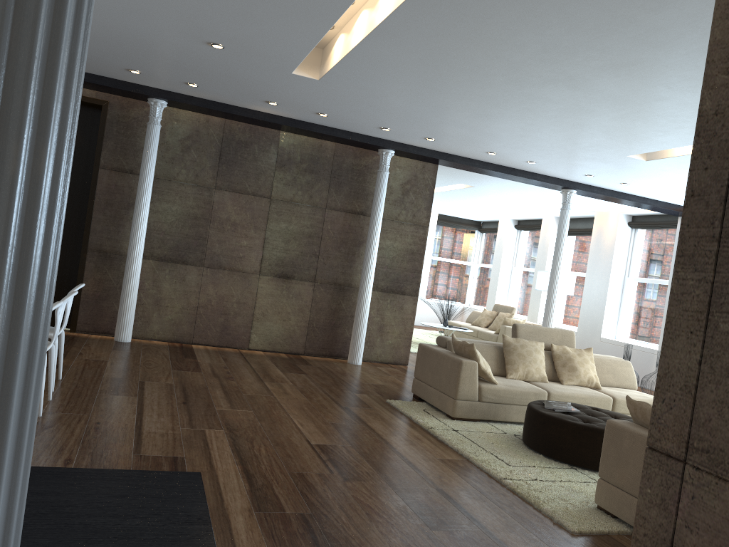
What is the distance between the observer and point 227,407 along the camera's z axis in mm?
5158

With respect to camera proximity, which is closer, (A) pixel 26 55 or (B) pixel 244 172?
(A) pixel 26 55

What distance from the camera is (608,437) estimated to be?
394cm

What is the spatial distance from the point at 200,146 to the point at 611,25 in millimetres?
5411

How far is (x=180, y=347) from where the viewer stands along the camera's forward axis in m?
7.72

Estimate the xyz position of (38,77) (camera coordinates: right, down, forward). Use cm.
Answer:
(-22, -13, 43)

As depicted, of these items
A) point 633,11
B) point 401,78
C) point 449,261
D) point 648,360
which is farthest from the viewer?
point 449,261

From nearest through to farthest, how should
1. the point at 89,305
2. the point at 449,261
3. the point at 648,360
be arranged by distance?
the point at 89,305
the point at 648,360
the point at 449,261

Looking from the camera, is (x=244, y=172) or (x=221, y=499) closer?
(x=221, y=499)

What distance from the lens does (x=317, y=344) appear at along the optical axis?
337 inches

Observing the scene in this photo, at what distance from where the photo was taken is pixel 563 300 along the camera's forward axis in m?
13.4

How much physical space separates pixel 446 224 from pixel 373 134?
8960mm

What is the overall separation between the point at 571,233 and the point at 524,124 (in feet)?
24.3

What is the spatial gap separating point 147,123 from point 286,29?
334 cm

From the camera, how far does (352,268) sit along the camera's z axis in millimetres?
8662

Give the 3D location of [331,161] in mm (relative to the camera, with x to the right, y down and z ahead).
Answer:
(-445, -1506, 8481)

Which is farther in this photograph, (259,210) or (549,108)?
(259,210)

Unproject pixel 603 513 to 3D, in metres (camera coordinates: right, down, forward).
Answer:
(1.48, 1.48, 3.90)

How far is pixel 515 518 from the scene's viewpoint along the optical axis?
3.64 meters

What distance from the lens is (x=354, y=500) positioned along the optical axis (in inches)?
140

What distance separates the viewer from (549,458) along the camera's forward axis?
198 inches

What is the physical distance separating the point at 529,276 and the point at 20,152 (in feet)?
48.9

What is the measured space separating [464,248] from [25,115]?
55.8 ft
